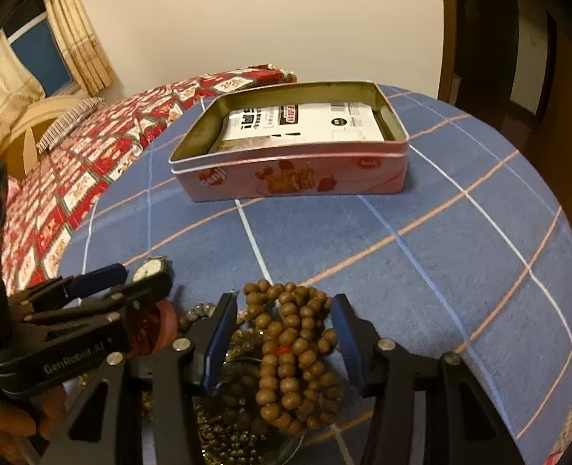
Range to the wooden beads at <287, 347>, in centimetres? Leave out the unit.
10.0
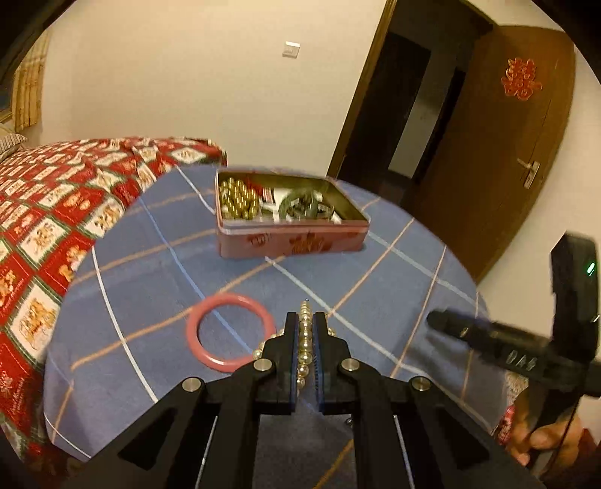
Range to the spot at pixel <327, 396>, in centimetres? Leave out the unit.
6.5
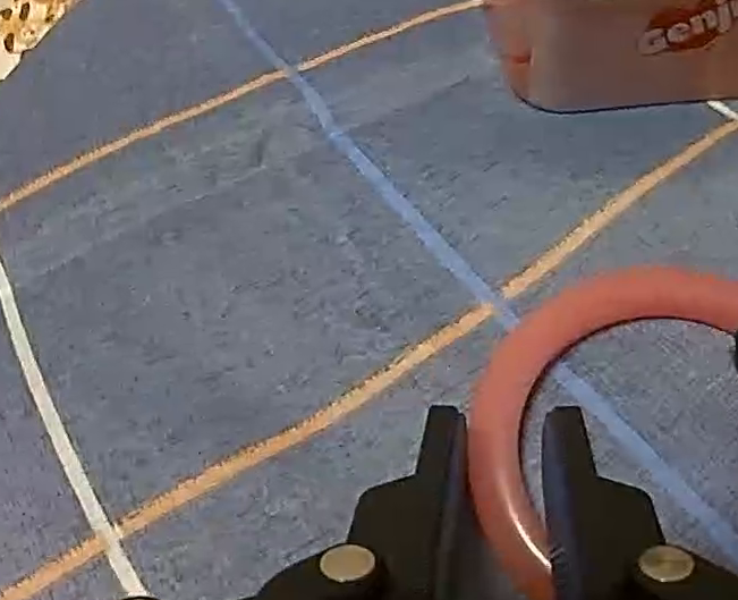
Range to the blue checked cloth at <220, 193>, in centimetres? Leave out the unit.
16.4
